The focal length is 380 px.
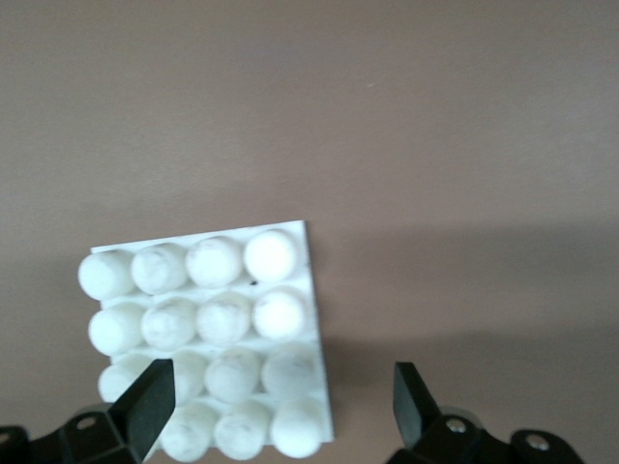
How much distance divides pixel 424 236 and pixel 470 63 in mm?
91

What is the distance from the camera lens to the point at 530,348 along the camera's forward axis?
0.645ft

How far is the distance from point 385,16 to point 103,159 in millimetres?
178

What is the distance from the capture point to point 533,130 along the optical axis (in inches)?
7.37

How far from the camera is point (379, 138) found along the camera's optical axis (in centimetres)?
19.8

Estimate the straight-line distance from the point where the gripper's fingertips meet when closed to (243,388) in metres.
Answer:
0.050

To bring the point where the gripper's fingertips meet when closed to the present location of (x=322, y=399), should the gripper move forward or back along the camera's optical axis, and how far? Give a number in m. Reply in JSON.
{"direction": "forward", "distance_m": 0.048}

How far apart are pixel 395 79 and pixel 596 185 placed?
0.114m

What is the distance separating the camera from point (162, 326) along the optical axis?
0.200 metres

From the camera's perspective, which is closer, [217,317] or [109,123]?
[217,317]

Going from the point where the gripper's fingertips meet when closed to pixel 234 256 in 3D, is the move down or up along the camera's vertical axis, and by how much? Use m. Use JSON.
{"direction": "up", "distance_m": 0.048}

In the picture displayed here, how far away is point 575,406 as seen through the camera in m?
0.196

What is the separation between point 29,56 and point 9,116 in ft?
0.126

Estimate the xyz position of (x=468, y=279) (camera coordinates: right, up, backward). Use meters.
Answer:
(0.083, -0.025, -0.198)

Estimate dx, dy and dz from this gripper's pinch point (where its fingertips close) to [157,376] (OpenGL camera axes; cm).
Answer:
(-4.5, 0.8, 3.0)

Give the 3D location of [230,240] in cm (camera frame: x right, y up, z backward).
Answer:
(-4.4, -0.4, -20.3)

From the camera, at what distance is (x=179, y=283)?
0.205 metres

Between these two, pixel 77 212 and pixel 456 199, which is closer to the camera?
pixel 456 199

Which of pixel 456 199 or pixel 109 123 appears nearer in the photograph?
pixel 456 199

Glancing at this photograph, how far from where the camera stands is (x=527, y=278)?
0.194 meters

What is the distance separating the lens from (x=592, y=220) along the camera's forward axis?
18.7cm

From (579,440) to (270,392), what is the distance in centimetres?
16.6

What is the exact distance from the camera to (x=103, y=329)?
20.4cm

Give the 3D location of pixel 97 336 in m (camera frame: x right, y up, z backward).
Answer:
(-0.118, -0.057, -0.204)

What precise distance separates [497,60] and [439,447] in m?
0.180
